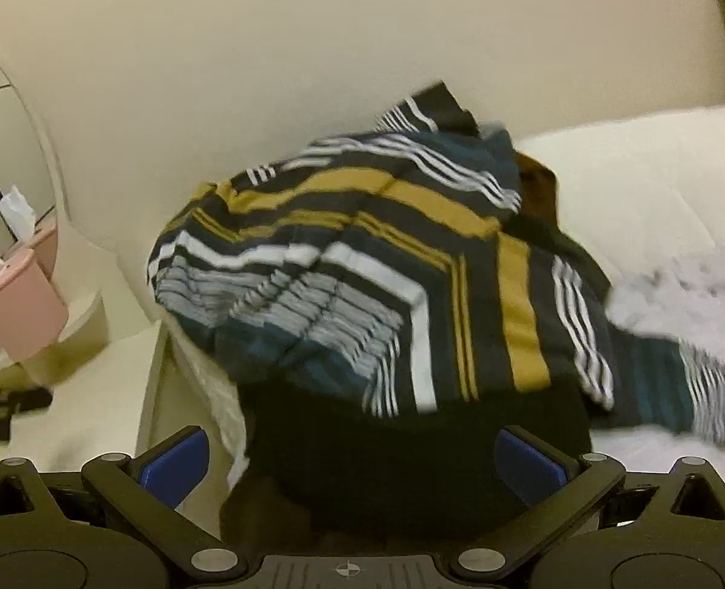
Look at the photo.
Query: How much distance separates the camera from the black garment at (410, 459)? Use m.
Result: 0.346 m
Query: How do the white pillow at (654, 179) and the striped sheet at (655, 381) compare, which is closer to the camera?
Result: The striped sheet
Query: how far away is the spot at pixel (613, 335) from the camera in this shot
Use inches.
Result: 17.3 in
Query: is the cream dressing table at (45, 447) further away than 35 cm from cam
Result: Yes
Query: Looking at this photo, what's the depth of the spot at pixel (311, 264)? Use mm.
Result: 432 mm
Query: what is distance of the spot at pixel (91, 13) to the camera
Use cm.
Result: 45.8 cm
